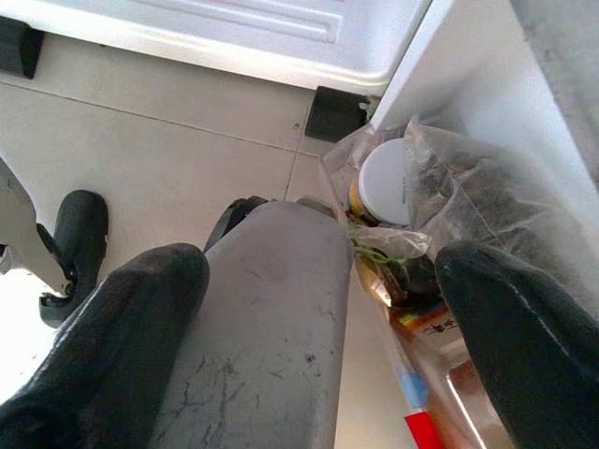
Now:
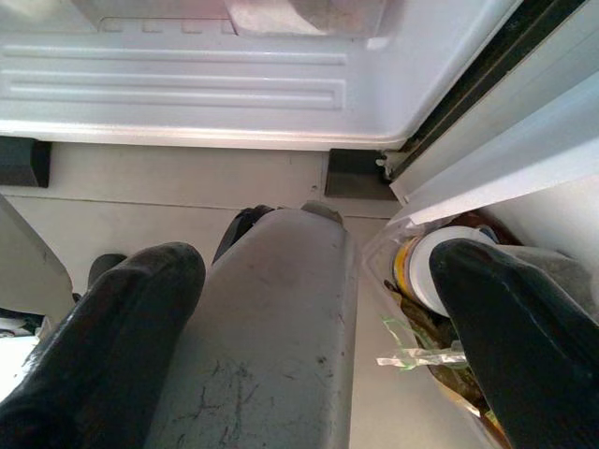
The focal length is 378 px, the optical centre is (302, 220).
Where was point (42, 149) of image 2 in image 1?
[33, 37]
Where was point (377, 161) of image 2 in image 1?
[360, 104]
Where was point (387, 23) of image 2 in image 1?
out of view
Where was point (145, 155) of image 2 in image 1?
[138, 65]
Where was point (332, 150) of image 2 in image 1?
[319, 88]
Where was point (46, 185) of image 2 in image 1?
[31, 76]
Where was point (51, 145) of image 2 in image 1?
[43, 35]
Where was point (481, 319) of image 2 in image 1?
on the gripper
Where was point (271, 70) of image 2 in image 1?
out of view
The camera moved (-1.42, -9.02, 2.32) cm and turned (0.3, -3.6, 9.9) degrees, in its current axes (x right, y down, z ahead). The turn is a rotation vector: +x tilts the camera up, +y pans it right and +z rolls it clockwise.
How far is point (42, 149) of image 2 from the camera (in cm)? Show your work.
In image 1: (33, 37)
Lens distortion: small
Corrected for the turn = (33, 37) rotated by (-0.3, 3.6, -9.9) degrees = (42, 92)
Parallax in y = 92 − 149 = -57 px
Pixels from centre = 92 − 220 = -128 px
Depth = (focal length × move down − pixels from centre × move ahead) / parallax = (378 × (-9.02) − (-128) × 2.32) / (-57) = (-3409.56 − (-296.96)) / (-57) = -3112.6 / (-57) = 54.6 cm
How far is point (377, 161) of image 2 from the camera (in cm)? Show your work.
In image 1: (360, 104)
Lens distortion: small
Corrected for the turn = (360, 104) rotated by (-0.3, 3.6, -9.9) degrees = (363, 95)
Parallax in y = 95 − 161 = -66 px
Pixels from centre = 95 − 220 = -125 px
Depth = (focal length × move down − pixels from centre × move ahead) / parallax = (378 × (-9.02) − (-125) × 2.32) / (-66) = (-3409.56 − (-290)) / (-66) = -3119.56 / (-66) = 47.3 cm
